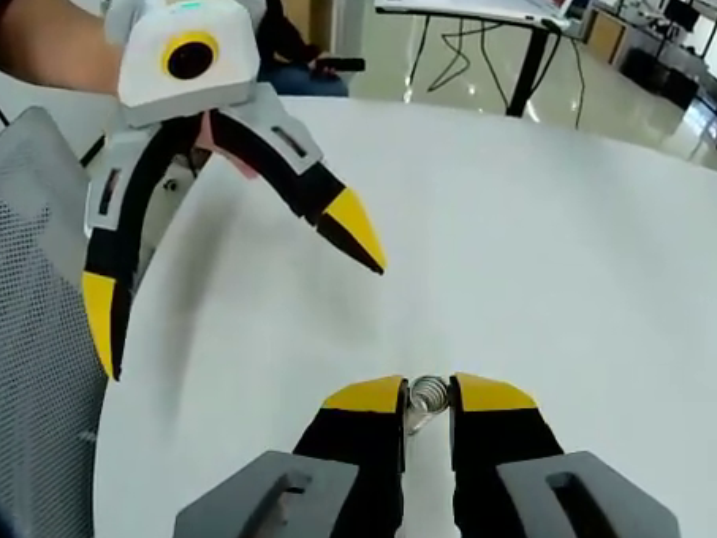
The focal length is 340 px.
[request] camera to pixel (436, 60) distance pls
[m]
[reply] Roughly 2.189 m
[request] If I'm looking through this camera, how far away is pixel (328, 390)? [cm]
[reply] Roughly 19.5 cm
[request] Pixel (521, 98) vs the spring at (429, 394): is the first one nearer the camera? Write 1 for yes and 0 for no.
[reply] 0
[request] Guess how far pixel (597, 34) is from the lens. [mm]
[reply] Roughly 2750 mm
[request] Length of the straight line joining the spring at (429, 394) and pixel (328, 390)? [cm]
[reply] Roughly 9.2 cm
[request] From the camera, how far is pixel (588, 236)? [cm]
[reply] Roughly 26.4 cm
